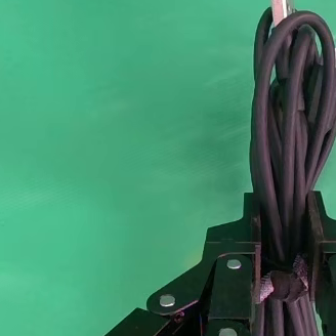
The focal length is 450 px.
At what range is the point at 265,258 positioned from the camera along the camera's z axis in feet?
0.490

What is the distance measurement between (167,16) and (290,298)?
0.412 feet

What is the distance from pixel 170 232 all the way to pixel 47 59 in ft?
0.296

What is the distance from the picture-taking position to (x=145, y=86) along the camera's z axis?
0.199 metres

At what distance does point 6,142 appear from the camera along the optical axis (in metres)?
0.212

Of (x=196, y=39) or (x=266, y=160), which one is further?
(x=196, y=39)

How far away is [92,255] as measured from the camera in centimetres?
21.0

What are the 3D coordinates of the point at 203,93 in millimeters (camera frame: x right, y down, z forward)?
(16, -32, 195)

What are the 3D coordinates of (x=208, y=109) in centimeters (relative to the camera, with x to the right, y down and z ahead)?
(1.8, -2.5, 19.5)

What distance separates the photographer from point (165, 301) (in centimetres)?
10.8

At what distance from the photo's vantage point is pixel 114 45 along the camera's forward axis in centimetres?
20.0

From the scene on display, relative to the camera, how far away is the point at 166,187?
0.661 ft

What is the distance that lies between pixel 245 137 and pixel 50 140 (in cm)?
8.5

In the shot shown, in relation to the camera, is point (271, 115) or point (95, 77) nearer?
point (271, 115)

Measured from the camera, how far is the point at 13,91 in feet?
0.688

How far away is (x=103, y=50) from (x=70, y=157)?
4.8 centimetres

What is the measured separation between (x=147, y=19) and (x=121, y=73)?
0.081 feet

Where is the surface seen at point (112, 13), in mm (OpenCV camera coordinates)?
(-22, -65, 199)

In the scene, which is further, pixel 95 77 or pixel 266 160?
pixel 95 77

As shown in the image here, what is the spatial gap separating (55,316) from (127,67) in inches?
4.66

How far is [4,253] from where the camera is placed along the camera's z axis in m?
0.217
